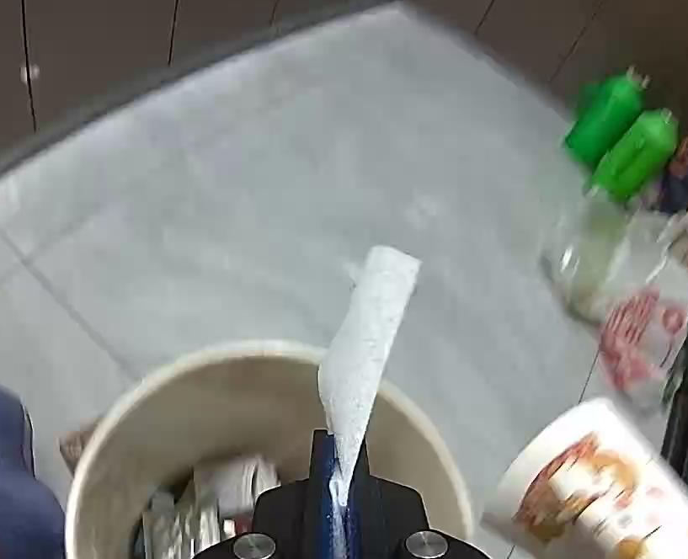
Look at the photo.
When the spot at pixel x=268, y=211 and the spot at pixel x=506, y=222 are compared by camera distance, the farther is the spot at pixel x=506, y=222.
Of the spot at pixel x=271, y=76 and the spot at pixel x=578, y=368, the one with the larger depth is the spot at pixel x=271, y=76.
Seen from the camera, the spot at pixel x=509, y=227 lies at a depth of 114.0 cm.
